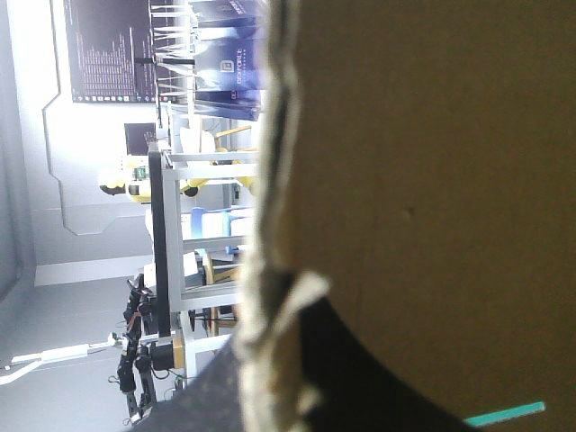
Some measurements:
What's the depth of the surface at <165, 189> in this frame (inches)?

61.7 in

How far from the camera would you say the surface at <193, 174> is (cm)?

161.0 cm

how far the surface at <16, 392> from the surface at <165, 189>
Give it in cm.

223.4 cm

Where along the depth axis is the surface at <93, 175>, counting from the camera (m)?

3.652 m

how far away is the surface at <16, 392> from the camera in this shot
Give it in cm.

286.2 cm

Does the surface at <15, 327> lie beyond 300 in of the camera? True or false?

false

